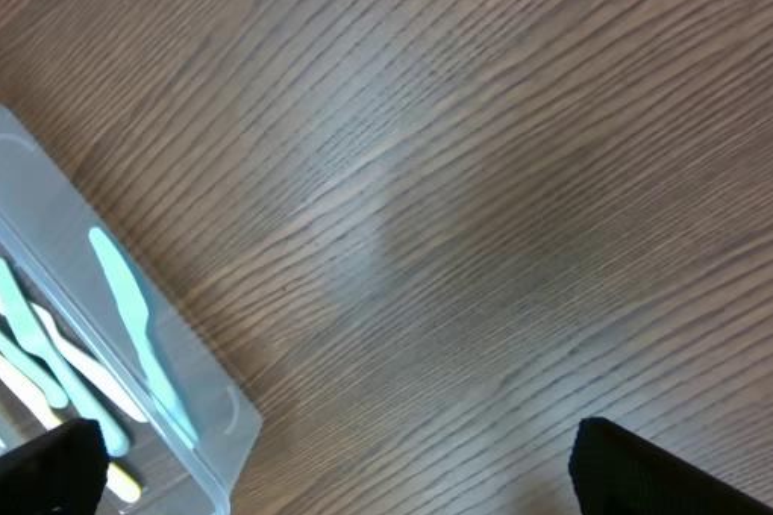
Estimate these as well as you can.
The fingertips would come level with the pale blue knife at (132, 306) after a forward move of 22.5 centimetres.
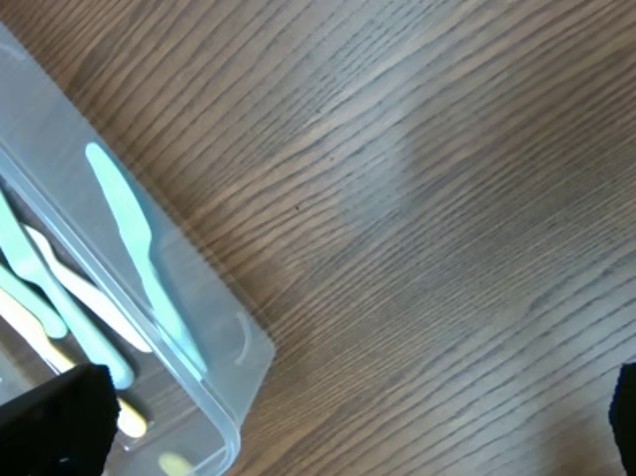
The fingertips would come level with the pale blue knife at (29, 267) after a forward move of 23.6 centimetres.
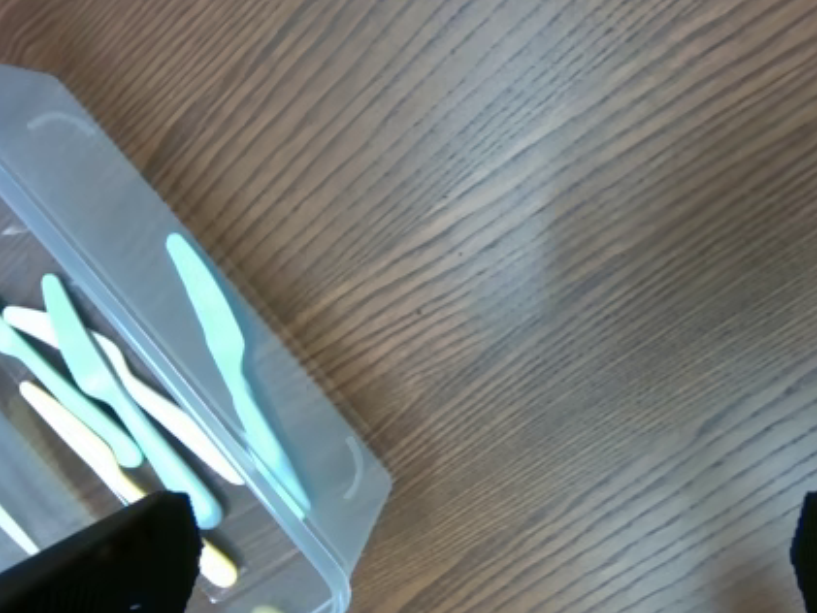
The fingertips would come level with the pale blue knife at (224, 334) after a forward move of 22.6 centimetres.
